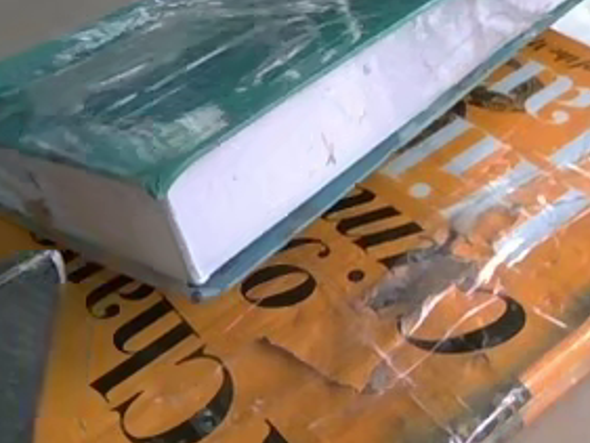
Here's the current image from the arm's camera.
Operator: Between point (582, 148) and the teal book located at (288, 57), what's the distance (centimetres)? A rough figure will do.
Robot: 9 centimeters
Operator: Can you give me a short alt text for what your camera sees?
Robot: A thick teal book lies on top of a worn orange cover with large black and pale letters.
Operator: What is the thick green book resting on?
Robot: It is resting on a worn orange cover printed with large lettering.
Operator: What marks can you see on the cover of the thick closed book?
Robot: Its cover has pale, whitish scuffs and streaks across it.
